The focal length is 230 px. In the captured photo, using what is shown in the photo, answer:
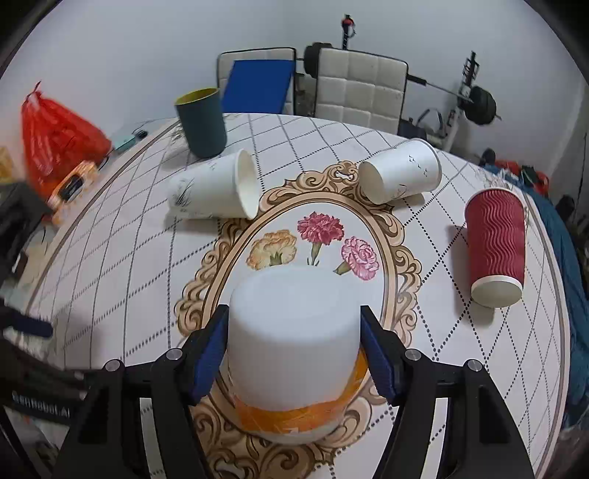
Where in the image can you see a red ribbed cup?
(495,243)

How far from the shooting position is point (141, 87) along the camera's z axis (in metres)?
0.531

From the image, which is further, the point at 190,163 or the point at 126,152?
the point at 126,152

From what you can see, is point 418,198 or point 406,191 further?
point 418,198

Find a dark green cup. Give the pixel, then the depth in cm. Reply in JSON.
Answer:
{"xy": [202, 121], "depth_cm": 26.6}

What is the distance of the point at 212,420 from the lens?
0.122m

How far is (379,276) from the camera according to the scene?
0.188 metres

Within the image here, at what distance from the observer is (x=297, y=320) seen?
8.7 cm

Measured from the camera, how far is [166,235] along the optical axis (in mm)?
220

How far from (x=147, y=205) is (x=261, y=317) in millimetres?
255

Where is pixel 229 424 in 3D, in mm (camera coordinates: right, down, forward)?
(-45, 124, 121)

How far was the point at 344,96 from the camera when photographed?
822mm

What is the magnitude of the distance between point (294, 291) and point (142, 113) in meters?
0.921

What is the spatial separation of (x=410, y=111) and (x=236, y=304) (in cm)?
216.6

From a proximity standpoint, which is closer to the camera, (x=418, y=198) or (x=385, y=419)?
(x=385, y=419)

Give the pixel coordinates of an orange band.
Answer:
[288, 420]

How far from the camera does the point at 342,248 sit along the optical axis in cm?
20.6

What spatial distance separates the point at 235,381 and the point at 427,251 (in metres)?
0.206

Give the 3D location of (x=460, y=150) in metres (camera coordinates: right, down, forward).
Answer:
(1.649, -0.973, 1.622)

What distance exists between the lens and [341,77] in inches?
29.96
